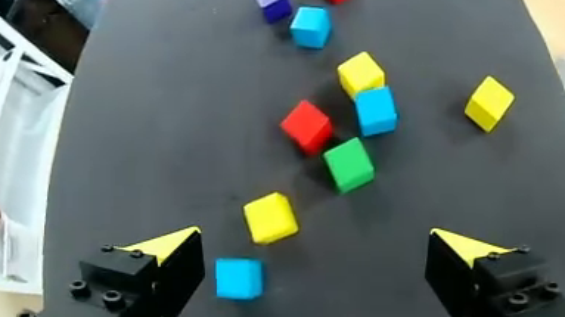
(1) Which way should the camera pan to push the small blue cube at pixel 376,109 further from the centre of the view, left or right?
Solution: Left
(2) Which is horizontally closer to the left edge of the image, the yellow cube at pixel 491,99 or the small blue cube at pixel 376,109?
Solution: The small blue cube
(3) Where would the yellow cube at pixel 491,99 land, bottom or top, once the image is given a quarter-turn clockwise?
Solution: Bottom
(4) In top-left-origin pixel coordinates, is the y of the yellow cube at pixel 491,99 minus the y of the green cube at pixel 350,164 negative or positive?
Solution: Negative
